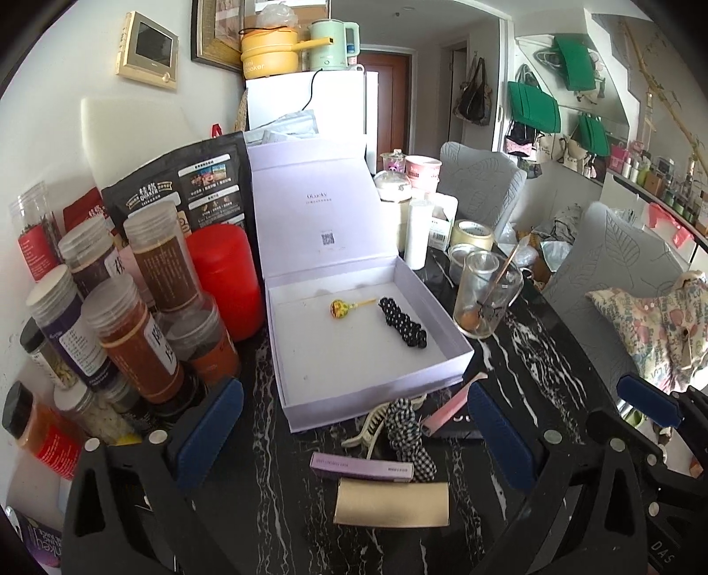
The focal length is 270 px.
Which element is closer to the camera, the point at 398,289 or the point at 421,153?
the point at 398,289

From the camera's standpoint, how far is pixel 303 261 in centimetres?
41.4

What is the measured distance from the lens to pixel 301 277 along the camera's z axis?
0.417m

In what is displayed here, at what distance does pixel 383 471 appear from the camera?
7.85 inches

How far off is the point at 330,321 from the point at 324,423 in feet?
0.534

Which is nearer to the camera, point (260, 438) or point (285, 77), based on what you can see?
point (260, 438)

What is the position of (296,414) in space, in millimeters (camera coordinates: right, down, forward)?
(-57, 116, 254)

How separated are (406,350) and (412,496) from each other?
8.00 inches

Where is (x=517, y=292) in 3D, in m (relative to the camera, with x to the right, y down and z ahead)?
(0.223, -0.010, 0.320)

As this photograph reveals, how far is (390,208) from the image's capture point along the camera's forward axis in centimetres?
48.4

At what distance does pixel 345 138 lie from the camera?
44.5 centimetres

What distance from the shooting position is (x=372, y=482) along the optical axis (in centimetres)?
20.1

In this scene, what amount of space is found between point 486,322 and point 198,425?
0.364 m

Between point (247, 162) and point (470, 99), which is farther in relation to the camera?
point (470, 99)

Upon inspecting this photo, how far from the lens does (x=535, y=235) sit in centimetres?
169.8

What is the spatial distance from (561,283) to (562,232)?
148.6 cm

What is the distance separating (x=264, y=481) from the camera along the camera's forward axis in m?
0.228

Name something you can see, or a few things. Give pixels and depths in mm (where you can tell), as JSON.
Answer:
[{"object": "spoon", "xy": [504, 268], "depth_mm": 355}, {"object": "red canister", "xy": [224, 278], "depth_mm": 305}, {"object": "tape roll", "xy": [471, 234]}, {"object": "gold card", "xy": [392, 503], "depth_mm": 184}, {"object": "pink flat stick", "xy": [452, 405], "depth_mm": 262}, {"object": "yellow lollipop", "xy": [340, 308], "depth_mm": 397}]
